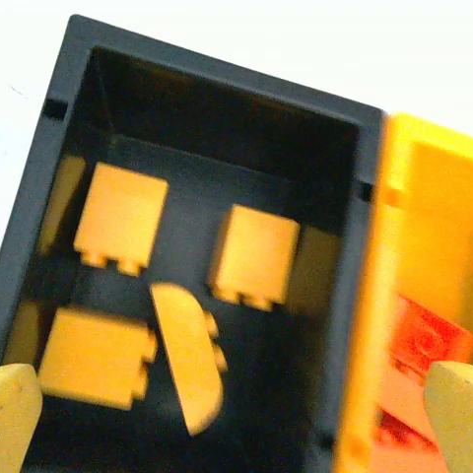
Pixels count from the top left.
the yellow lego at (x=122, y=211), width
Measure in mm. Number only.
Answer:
32
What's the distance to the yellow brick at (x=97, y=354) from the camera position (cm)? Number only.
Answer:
15.9
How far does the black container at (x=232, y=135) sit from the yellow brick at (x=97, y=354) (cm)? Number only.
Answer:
11.2
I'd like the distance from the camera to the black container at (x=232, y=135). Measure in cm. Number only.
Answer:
17.9
